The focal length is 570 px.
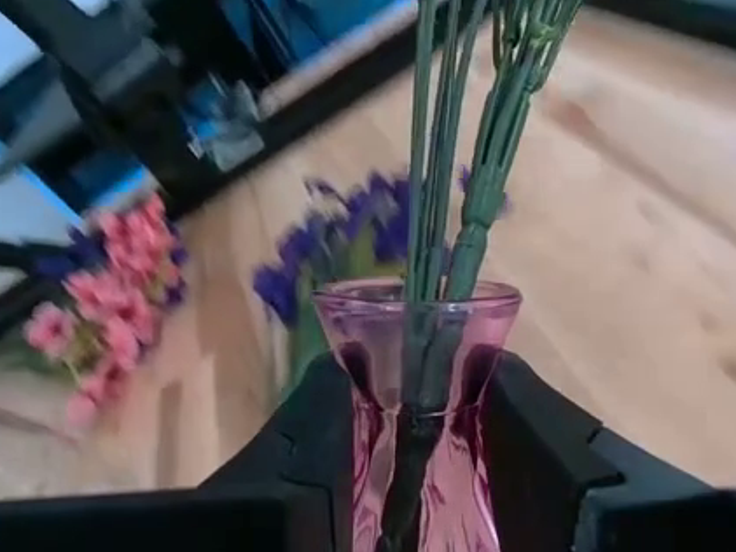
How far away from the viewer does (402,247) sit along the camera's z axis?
1.083 feet

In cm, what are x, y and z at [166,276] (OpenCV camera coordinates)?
(-15.5, 0.1, 44.2)

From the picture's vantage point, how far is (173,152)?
52.3cm

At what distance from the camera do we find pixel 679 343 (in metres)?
0.22

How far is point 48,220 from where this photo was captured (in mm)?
3211

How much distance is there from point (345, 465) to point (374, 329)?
2.6 cm

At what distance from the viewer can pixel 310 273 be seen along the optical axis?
1.104 ft

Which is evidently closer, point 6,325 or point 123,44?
point 123,44

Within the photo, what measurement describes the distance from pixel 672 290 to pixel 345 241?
0.18m

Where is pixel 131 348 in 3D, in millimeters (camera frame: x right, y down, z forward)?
(-165, 51, 399)

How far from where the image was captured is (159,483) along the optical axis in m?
0.32

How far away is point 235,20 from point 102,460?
0.70 metres

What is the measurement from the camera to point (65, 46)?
1.486 feet

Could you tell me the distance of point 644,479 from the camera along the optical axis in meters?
0.06

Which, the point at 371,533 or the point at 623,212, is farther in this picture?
the point at 623,212

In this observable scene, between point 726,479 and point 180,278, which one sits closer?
point 726,479

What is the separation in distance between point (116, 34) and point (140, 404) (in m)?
0.30
